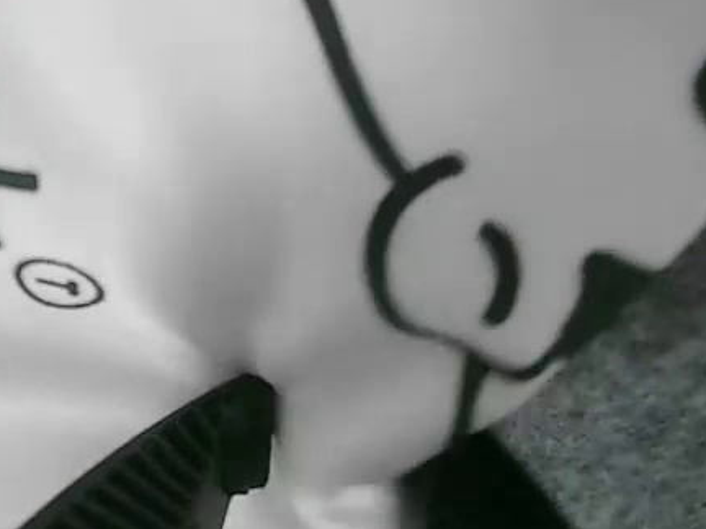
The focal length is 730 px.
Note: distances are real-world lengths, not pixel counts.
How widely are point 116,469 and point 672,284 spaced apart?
0.274 ft

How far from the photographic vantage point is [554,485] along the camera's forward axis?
0.13m

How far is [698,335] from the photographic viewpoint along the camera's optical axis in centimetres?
11.6

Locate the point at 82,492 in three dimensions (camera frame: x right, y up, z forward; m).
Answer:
(-0.035, -0.030, 0.094)

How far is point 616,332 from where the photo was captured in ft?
0.38

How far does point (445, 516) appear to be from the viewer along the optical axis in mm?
96

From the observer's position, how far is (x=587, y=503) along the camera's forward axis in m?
0.14

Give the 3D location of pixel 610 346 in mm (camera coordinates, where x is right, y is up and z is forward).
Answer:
(40, -13, 117)

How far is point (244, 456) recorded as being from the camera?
116 mm

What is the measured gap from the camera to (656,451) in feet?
0.43

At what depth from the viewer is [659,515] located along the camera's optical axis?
14.0 cm

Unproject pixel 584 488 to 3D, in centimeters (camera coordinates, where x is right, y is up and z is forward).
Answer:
(4.1, -4.0, 13.5)

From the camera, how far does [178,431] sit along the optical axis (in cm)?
11.0
